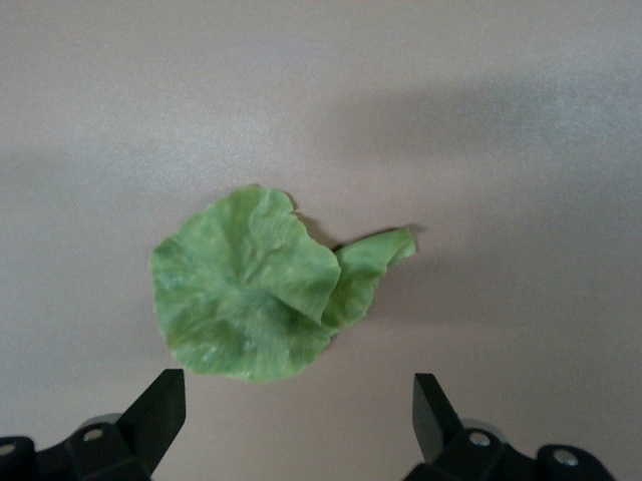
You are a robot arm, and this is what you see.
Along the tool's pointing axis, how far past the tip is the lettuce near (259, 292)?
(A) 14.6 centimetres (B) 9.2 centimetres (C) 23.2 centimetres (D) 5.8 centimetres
D
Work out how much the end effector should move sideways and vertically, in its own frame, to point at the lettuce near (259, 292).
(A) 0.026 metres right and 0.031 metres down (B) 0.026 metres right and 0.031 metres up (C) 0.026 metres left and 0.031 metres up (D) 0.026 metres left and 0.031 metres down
C
